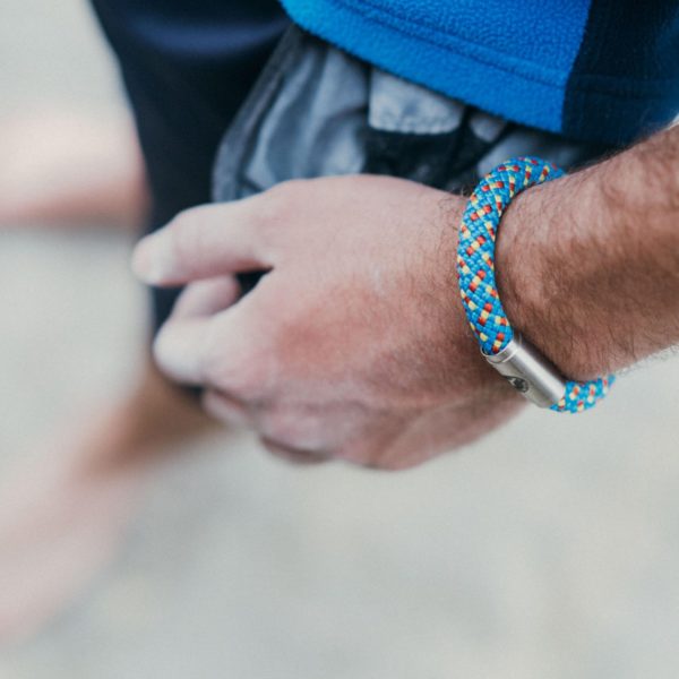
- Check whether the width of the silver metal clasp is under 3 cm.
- yes
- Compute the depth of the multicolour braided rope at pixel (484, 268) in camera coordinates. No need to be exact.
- approximately 37 cm
